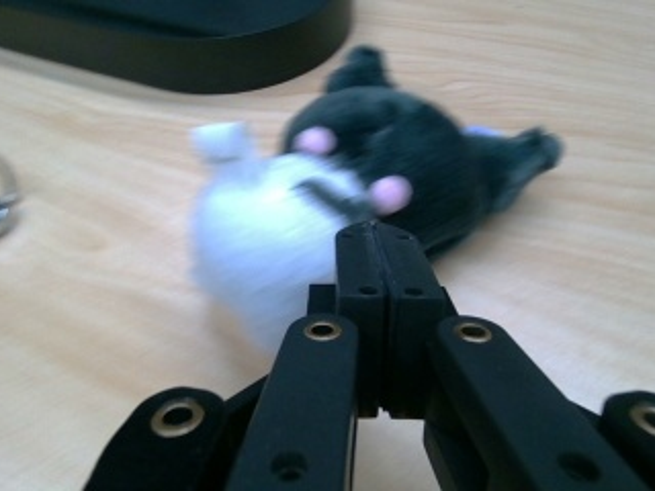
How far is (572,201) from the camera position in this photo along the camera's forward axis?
17.9cm

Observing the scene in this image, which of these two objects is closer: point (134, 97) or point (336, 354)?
point (336, 354)

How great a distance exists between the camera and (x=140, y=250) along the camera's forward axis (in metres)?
0.172

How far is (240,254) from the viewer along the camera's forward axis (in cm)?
11.8

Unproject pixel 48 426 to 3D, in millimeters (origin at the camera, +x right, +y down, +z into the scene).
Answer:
(-83, 54, 133)

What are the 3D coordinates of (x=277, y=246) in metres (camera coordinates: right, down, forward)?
(-0.012, 0.000, 0.110)

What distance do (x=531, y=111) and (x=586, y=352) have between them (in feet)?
0.411

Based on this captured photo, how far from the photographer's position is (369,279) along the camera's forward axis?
3.23 inches

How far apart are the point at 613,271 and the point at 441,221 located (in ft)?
0.229

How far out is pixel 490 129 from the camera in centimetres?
20.7

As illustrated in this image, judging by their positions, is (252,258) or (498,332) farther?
(252,258)

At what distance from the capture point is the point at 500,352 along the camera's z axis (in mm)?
67

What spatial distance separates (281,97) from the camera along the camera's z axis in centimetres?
22.7

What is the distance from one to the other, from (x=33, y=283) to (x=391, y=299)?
14.8 cm

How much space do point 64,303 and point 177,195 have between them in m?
0.060

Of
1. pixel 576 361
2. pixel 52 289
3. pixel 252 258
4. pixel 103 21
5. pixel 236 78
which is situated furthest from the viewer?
pixel 103 21

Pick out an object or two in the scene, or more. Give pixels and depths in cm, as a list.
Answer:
- toy (424, 156): 13.8 cm

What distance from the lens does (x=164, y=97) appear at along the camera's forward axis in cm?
23.1
